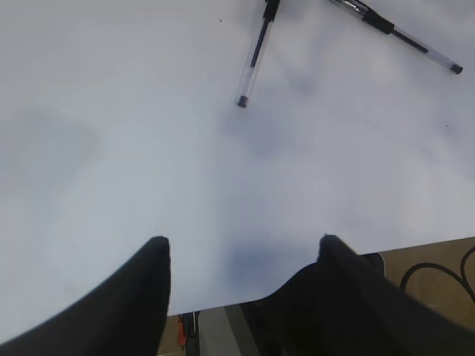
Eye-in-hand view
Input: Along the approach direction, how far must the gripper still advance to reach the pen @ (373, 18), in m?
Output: 0.273m
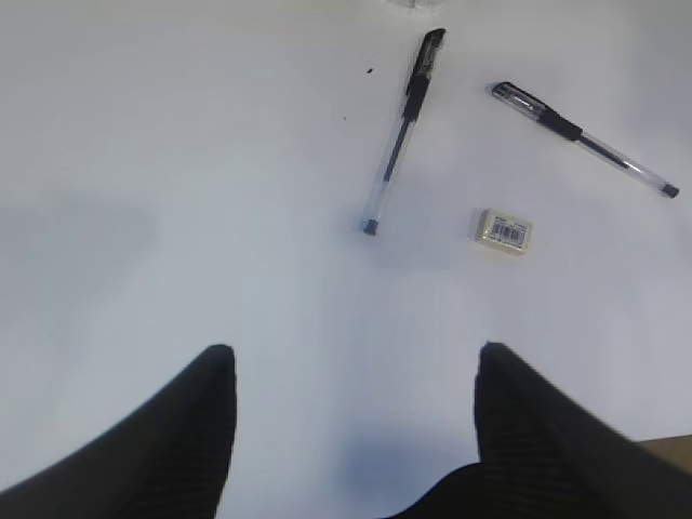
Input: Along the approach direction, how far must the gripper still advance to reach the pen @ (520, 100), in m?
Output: 0.280m
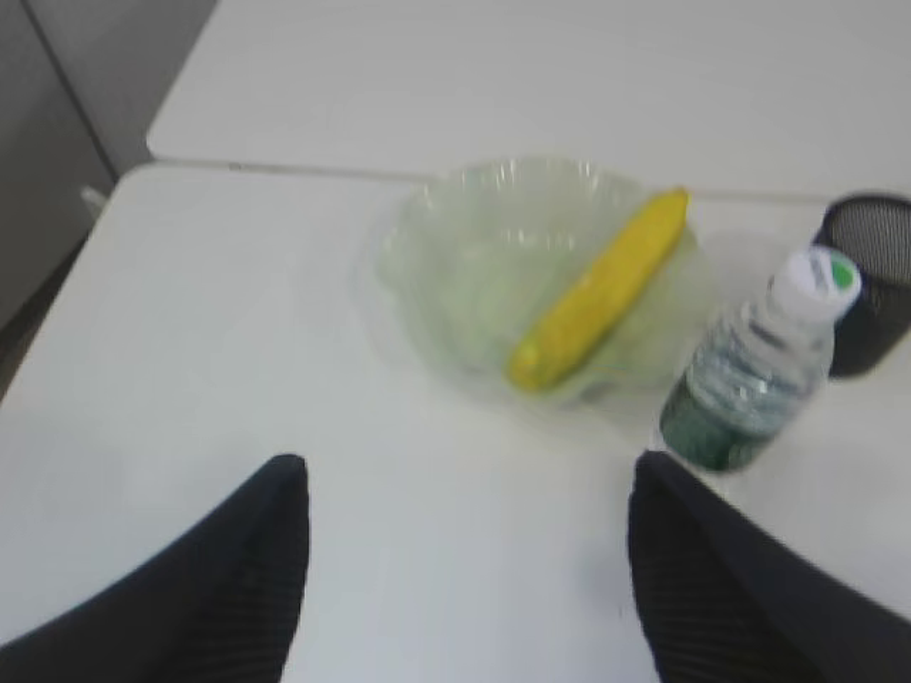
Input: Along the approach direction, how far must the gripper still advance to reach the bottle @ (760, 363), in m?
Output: 0.204m
